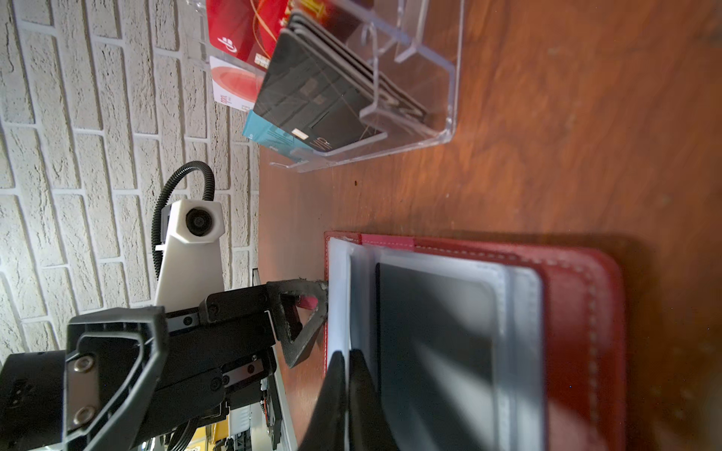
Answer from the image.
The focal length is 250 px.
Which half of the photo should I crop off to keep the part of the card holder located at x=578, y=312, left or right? left
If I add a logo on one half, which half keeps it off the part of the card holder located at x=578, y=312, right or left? left
